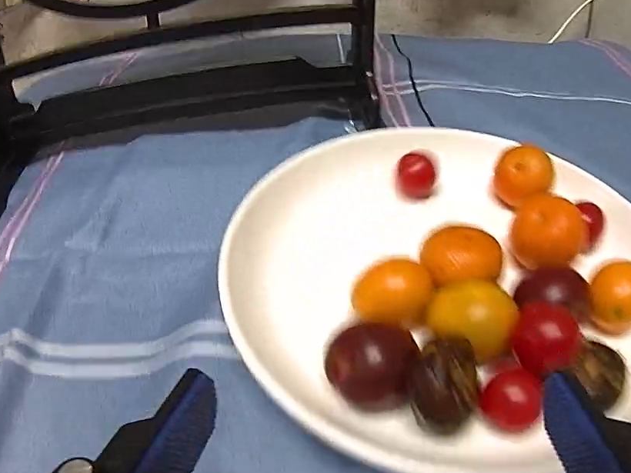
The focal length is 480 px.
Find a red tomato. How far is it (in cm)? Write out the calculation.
Position in the image: (545, 341)
Edge pixels: (533, 374), (558, 305)
Size in the image = sqrt((558 - 533)**2 + (374 - 305)**2) = 73 px
Physical size ~ 3.0 cm
Depth = focal length * physical size / size in the image = 480 * 3.0 / 73 = 19.7 cm
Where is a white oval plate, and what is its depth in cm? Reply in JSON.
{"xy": [327, 212], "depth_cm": 29.0}
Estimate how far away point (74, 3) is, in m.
0.274
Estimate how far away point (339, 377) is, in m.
0.180
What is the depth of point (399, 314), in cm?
21.2
